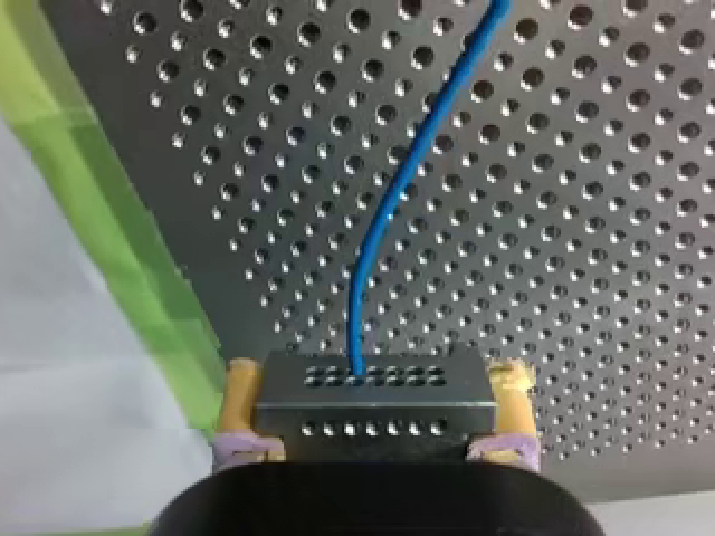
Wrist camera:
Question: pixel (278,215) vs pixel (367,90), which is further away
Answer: pixel (278,215)

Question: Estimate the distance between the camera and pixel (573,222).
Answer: 12.4 inches

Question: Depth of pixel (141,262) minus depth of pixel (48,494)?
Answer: -6.6 inches

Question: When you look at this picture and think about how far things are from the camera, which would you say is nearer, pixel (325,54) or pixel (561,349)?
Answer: pixel (325,54)

